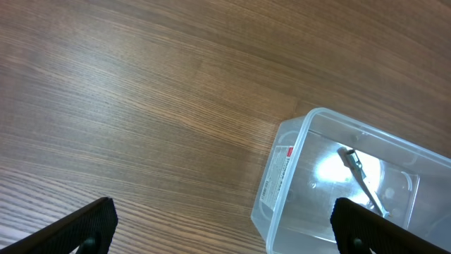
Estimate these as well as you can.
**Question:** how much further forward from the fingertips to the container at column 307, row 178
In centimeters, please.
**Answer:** Along where the gripper points, the separation between its tips and the container at column 307, row 178 is 22.4 cm.

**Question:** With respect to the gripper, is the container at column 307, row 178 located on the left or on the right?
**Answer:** The container at column 307, row 178 is positioned to the gripper's right.

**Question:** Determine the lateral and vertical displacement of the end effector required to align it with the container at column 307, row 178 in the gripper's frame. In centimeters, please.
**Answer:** In gripper coordinates, pointing the fingers straight at the container at column 307, row 178 calls for a shift of 13.2 cm to the right and 16.3 cm down.

